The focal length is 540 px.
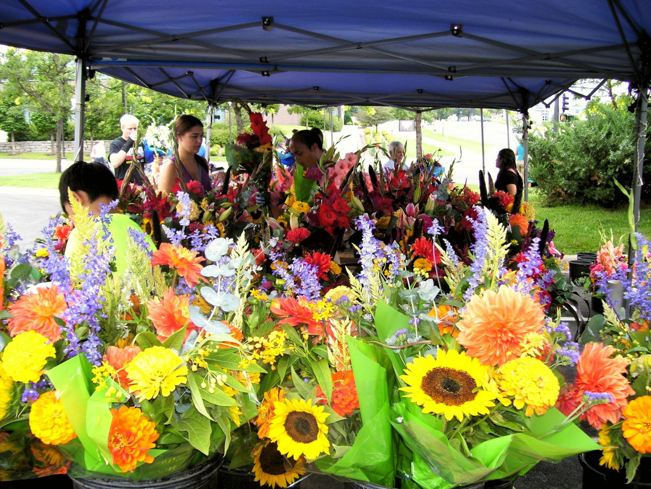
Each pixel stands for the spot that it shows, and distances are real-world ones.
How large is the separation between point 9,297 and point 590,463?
1440 millimetres

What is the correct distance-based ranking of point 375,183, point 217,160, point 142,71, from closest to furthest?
1. point 375,183
2. point 142,71
3. point 217,160

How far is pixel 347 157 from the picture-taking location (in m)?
2.75

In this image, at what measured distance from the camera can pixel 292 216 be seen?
2076 mm

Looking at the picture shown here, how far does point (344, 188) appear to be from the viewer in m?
2.32

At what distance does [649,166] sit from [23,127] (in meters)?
23.3

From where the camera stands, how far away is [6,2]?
2.67 meters

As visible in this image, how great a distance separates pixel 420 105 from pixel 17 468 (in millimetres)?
5565

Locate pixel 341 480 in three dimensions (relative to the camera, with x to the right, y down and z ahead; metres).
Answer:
(0.03, 0.43, 0.98)

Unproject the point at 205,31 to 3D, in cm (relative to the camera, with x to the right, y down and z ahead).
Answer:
(-71, -126, 318)

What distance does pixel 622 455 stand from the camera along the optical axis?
1107 millimetres

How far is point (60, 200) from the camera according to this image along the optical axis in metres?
1.97

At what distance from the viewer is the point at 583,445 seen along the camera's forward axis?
2.80ft

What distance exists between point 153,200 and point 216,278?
4.69 ft

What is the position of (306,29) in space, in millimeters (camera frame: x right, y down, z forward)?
(-112, -1280, 3189)

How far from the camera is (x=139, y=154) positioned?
497 centimetres

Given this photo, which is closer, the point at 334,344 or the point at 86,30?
the point at 334,344

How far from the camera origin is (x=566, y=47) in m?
3.23

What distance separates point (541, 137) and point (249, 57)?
9.67 m

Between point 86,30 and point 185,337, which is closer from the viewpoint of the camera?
point 185,337

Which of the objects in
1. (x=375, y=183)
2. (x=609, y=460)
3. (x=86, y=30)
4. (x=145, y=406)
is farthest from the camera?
(x=86, y=30)

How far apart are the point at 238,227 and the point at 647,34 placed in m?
2.49

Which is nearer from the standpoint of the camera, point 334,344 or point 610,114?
point 334,344
